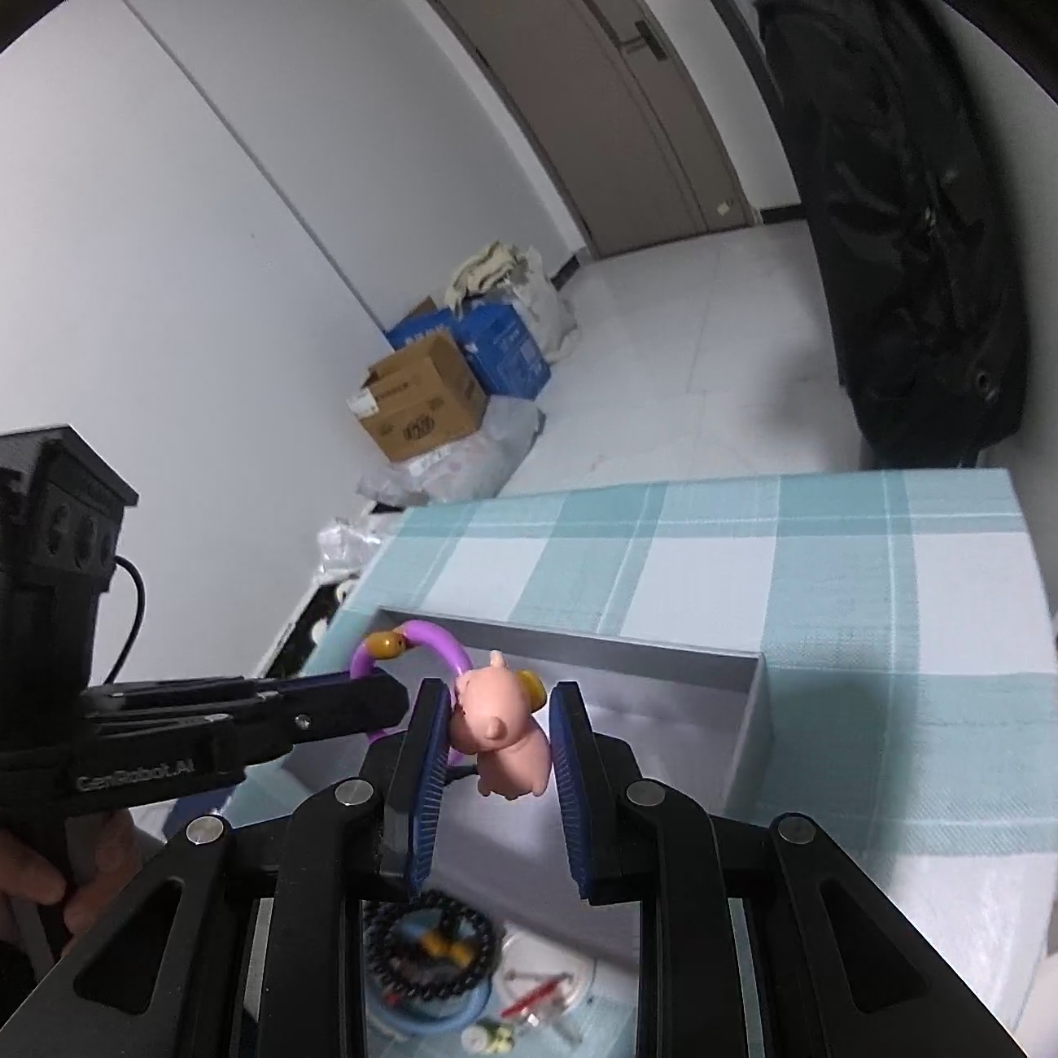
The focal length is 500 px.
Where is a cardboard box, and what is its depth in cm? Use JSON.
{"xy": [418, 398], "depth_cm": 110.3}
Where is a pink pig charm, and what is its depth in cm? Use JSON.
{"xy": [496, 725], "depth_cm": 10.8}
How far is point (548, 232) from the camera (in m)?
1.982
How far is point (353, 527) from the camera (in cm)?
113.3
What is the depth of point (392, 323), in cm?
132.1
